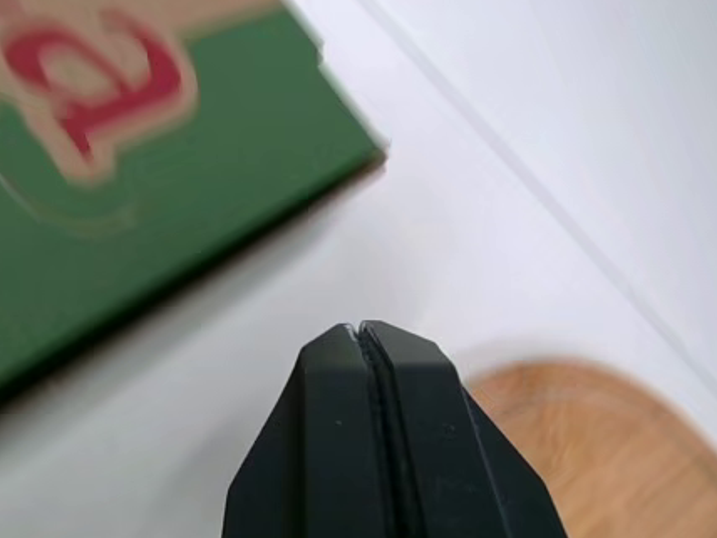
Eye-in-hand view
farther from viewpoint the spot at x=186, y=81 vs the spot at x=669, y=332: the spot at x=669, y=332
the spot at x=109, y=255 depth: 10.7 cm
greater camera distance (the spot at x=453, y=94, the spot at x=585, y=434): the spot at x=453, y=94
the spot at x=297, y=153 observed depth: 14.2 cm
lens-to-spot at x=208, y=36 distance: 14.2 cm
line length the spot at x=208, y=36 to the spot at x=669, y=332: 20.0 cm
